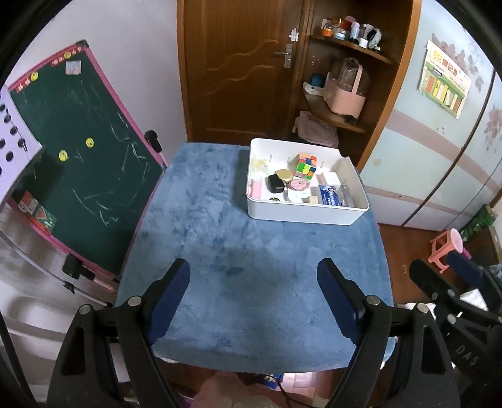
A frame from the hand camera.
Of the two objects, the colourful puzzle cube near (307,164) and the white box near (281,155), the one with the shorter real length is the colourful puzzle cube.
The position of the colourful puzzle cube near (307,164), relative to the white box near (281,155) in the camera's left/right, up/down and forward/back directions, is 6.8 cm right, 4.1 cm down and 5.2 cm back.
